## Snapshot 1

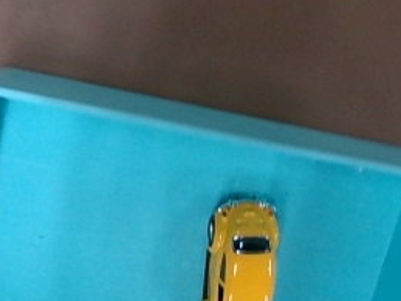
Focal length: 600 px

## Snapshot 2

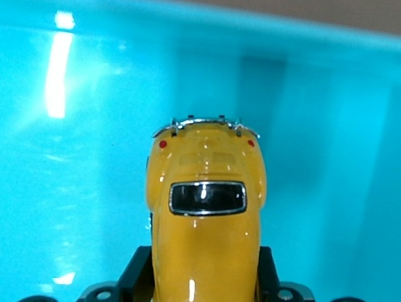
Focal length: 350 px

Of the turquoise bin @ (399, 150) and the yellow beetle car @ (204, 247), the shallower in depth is the yellow beetle car.
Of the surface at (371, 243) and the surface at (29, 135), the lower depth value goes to the surface at (29, 135).
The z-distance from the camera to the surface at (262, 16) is 0.195 m.
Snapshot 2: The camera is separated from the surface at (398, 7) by 0.207 m.
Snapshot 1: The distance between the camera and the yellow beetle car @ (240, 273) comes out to 0.398 m.
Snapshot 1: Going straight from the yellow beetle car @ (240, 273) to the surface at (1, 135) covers 0.176 m.
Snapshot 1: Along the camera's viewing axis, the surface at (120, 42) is 0.374 m out.
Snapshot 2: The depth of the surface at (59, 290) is 0.226 m.
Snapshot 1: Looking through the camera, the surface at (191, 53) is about 0.385 m away.
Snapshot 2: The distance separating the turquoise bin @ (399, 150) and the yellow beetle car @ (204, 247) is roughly 0.159 m.
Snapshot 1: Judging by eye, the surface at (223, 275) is 0.400 m from the camera.
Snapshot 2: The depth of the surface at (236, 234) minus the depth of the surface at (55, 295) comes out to -0.104 m.
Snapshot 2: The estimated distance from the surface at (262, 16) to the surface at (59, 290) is 0.209 m.
